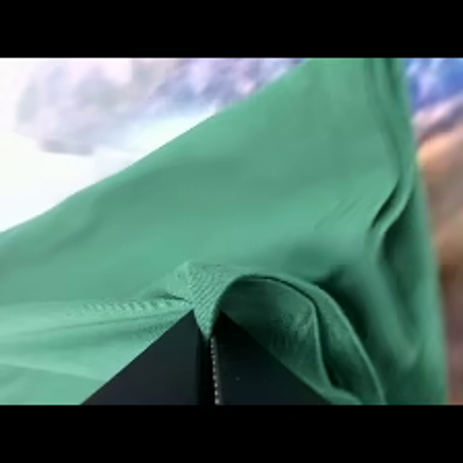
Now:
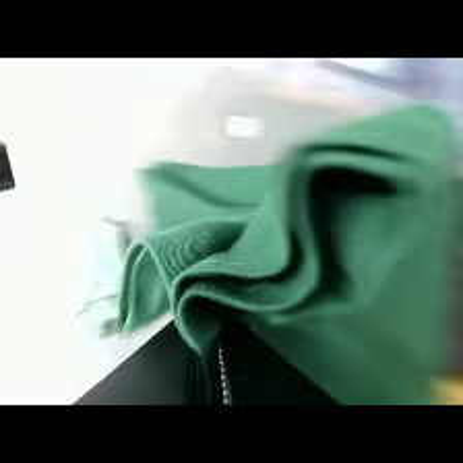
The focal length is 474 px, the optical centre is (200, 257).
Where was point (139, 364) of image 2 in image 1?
on the gripper
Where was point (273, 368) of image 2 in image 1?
on the gripper
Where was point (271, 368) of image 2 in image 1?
on the gripper
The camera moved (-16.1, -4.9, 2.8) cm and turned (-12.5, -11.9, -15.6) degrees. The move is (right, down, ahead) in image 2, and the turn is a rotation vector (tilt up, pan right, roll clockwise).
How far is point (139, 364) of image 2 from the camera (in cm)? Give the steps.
In image 1: it moves with the camera, so can't triangulate
Depth ≈ 14.2 cm
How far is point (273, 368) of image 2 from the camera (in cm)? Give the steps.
In image 1: it moves with the camera, so can't triangulate
Depth ≈ 14.3 cm
